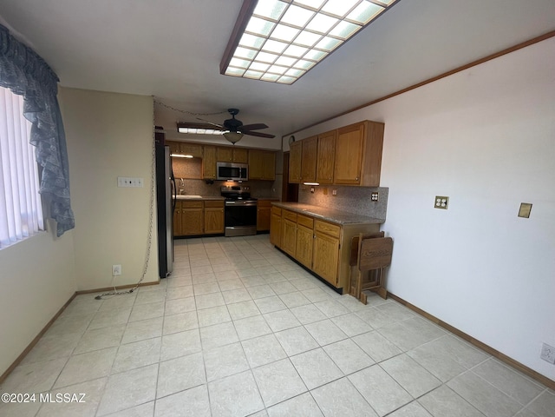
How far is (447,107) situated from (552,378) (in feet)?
7.21

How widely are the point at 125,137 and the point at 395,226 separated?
10.8ft

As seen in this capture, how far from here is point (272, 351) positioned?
1.79 meters

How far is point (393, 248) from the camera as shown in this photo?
8.73 feet

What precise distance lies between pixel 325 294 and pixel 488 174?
1.97m

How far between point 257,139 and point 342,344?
4.41 meters

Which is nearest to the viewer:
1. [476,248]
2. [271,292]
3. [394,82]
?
[476,248]

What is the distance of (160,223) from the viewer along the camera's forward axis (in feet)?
9.78

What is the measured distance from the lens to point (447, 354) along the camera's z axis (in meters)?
1.83

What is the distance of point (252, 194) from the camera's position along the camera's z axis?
19.7ft

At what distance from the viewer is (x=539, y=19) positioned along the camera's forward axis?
1.37m

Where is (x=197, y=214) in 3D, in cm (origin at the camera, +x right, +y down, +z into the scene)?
(-180, 13, 504)

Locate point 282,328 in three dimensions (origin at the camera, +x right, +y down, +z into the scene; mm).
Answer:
(44, 1106, 2070)

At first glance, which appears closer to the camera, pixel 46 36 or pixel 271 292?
pixel 46 36

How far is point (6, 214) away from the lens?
5.07 ft

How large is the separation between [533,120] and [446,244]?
1.13 metres

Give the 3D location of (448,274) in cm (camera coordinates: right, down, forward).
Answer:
(161, 62, 212)

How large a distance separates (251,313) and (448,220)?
2.11m

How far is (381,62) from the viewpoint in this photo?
192 centimetres

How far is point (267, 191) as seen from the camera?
6145 millimetres

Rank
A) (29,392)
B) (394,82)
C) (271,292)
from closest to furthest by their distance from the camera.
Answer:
1. (29,392)
2. (394,82)
3. (271,292)

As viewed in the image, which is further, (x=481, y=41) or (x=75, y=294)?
(x=75, y=294)
